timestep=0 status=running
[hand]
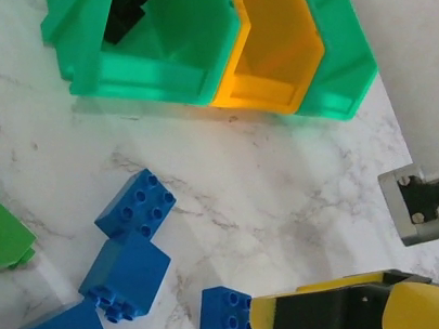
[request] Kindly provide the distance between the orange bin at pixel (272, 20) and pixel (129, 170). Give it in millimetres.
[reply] 232 millimetres
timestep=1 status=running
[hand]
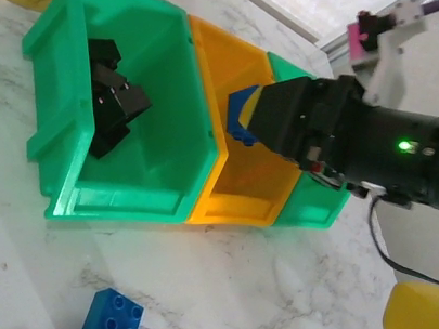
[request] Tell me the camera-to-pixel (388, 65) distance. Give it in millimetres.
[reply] 305 millimetres
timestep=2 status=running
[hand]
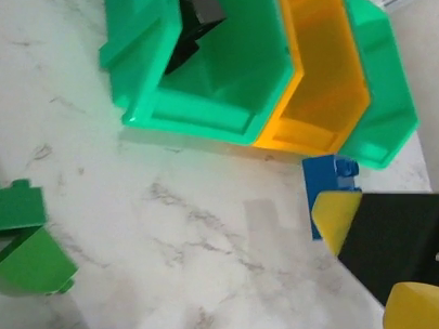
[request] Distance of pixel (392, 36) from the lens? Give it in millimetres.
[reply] 523 millimetres
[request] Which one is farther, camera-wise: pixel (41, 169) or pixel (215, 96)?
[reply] pixel (215, 96)
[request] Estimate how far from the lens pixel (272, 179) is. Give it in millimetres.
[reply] 401 millimetres
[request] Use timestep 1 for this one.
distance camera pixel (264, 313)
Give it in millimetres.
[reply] 422 millimetres
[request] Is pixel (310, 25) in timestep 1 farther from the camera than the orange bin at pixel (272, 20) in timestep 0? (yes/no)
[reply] yes
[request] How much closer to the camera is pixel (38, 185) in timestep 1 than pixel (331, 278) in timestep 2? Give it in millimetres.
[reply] 135 millimetres
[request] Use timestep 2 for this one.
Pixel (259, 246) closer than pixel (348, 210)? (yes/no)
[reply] no
